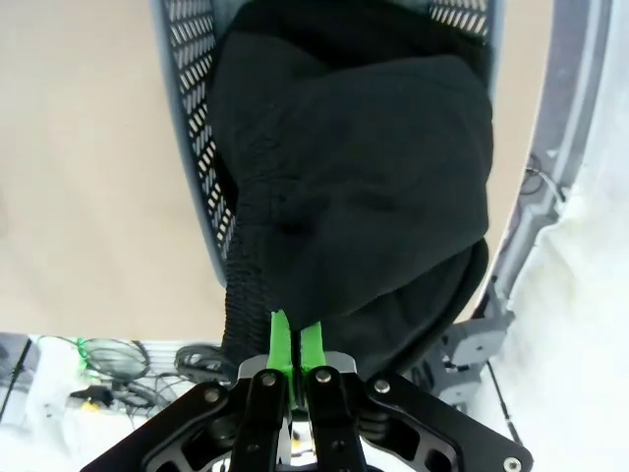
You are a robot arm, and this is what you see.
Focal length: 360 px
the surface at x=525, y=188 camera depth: 1475 mm
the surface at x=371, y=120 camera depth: 134 mm
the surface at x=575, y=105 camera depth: 1190 mm
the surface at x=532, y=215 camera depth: 1577 mm
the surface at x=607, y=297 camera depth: 1113 mm
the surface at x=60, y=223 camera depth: 415 mm
